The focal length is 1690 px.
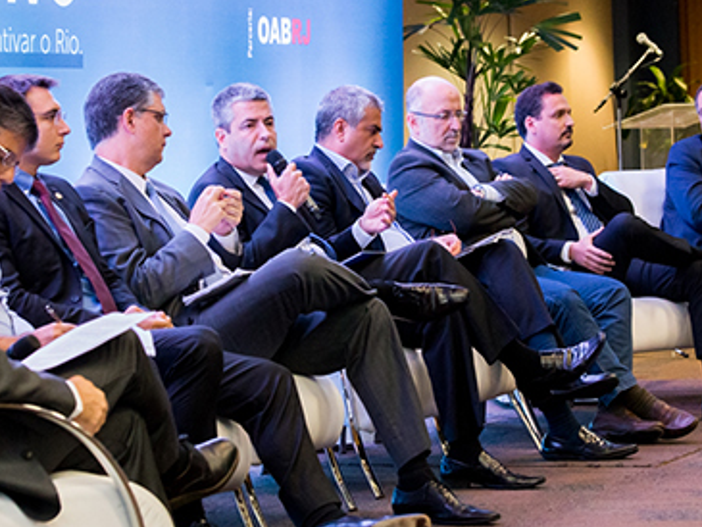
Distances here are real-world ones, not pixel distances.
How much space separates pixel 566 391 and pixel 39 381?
8.71 ft

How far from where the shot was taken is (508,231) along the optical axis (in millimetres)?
5548

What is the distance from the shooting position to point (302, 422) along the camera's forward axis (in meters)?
3.99

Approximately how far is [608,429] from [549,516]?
1159 millimetres

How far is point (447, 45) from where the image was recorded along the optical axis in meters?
12.7

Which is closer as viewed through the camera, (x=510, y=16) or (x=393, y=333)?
(x=393, y=333)

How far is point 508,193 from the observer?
5.61 m

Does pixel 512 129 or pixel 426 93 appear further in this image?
pixel 512 129

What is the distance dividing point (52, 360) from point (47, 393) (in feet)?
0.54

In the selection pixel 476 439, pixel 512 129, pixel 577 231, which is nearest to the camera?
pixel 476 439

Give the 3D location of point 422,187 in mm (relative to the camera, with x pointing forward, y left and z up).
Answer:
(5401, -227, 242)

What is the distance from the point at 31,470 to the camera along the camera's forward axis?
9.08 feet

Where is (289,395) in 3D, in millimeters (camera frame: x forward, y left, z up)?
(3975, 144, -308)

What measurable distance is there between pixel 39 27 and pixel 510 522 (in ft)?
8.55

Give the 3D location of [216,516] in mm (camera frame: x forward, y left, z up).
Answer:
(4615, 365, -686)

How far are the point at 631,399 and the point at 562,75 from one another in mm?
9088

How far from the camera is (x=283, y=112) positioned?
23.5ft

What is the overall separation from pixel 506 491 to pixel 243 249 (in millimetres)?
1012

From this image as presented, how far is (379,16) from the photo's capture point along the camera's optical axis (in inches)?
302

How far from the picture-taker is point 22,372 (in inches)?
108

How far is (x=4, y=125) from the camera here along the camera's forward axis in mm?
3467

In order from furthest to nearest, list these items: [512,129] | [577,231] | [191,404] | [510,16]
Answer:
1. [510,16]
2. [512,129]
3. [577,231]
4. [191,404]

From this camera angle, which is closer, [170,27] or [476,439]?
[476,439]
